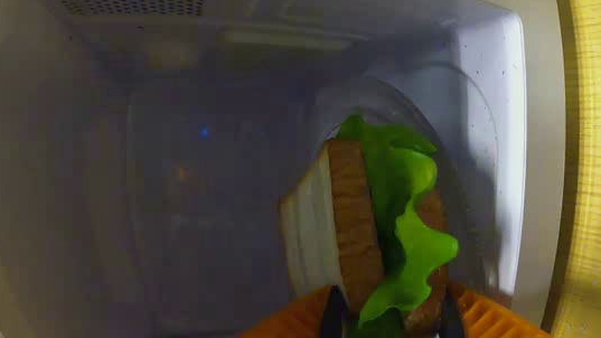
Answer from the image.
distance from camera to the sandwich at column 378, row 222?
Answer:
About 12.5 centimetres from the camera.
how far away is pixel column 585, row 327 from the camera in this shot
Answer:
I'd say 12.1 centimetres.
What's the camera depth reading for pixel column 514, row 284?
Answer:
12.2 centimetres from the camera.
How far does pixel column 546, row 43 lie from the point of view of this shot?
Answer:
That's 10.7 centimetres.
From the camera, how far is pixel column 463, row 307?
Answer:
Maybe 10.9 centimetres.
Depth to pixel column 465, row 311, please.
Answer:
Around 10.6 centimetres.
